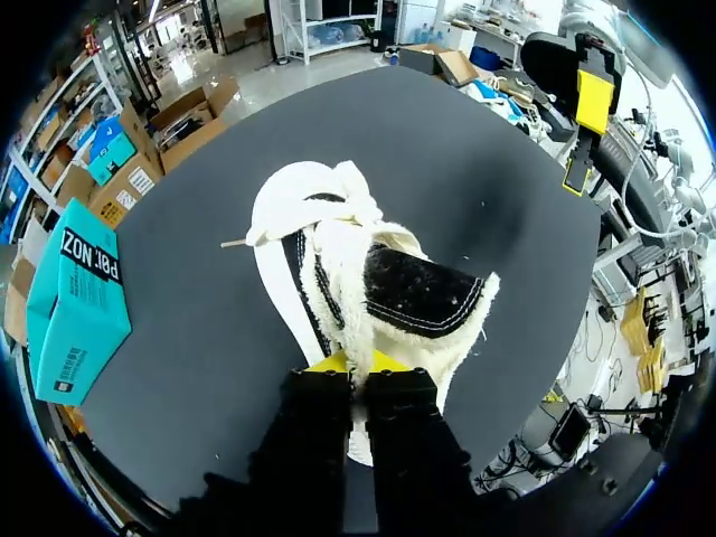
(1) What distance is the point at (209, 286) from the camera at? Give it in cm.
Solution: About 24.6 cm from the camera.
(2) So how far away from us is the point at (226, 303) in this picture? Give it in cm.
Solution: Its depth is about 23.9 cm.
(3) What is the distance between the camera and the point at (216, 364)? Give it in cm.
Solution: Roughly 21.2 cm from the viewpoint.
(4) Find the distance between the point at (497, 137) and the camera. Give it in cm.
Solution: Around 37.5 cm.
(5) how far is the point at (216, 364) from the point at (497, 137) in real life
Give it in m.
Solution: roughly 0.599 m
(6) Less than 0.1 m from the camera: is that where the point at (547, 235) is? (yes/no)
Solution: no
